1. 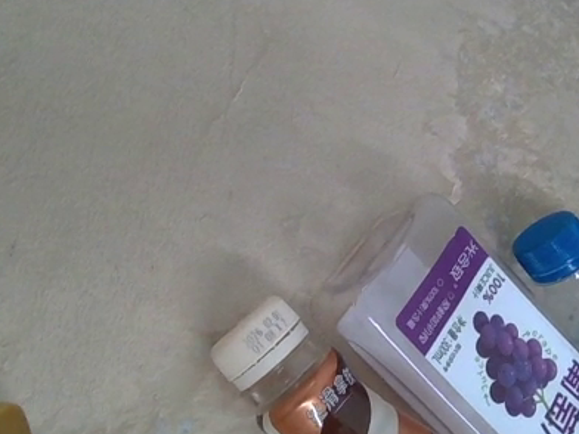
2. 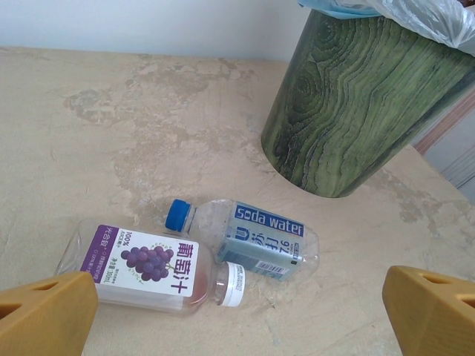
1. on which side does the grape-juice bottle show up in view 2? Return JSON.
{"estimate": "left"}
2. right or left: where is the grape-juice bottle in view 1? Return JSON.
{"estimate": "right"}
